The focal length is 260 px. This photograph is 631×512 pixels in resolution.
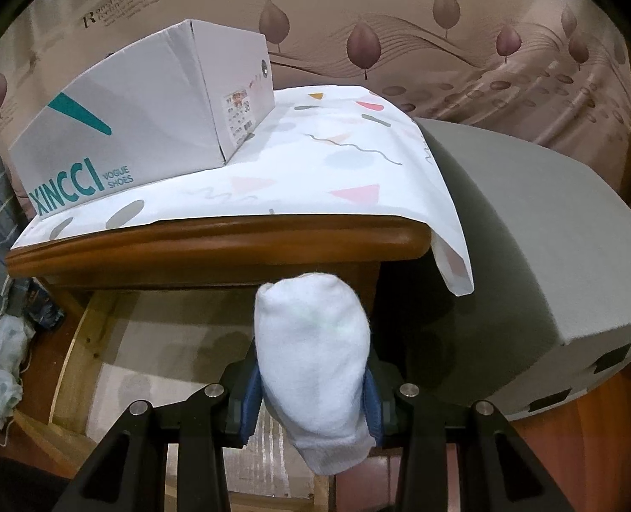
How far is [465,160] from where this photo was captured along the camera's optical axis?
9.40 inches

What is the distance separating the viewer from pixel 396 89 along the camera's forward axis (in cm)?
39.1

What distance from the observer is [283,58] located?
363mm

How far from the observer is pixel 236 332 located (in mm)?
320

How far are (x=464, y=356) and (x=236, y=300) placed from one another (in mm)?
297

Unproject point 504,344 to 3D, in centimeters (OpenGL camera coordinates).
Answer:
(13.6, -6.1, -14.3)

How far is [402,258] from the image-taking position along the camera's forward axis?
5.04 inches

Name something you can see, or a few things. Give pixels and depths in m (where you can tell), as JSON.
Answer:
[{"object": "cloth", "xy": [334, 156], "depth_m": 0.162}, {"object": "shoebox", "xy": [144, 126], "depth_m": 0.138}, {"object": "open drawer", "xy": [72, 359]}, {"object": "white roll", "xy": [313, 359], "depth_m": 0.086}]

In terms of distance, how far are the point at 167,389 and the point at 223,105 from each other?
321mm

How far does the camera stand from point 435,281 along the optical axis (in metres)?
0.29

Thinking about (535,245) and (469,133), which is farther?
(469,133)

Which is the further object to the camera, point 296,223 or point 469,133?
point 469,133

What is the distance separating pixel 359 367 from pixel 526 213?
199 millimetres

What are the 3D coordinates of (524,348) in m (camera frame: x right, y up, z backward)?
(0.135, -0.056, -0.119)

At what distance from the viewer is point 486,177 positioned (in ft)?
0.69

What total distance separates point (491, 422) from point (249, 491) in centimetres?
25.7

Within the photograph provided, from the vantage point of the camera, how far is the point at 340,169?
14.5 centimetres

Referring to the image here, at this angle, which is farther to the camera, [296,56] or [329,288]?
[296,56]
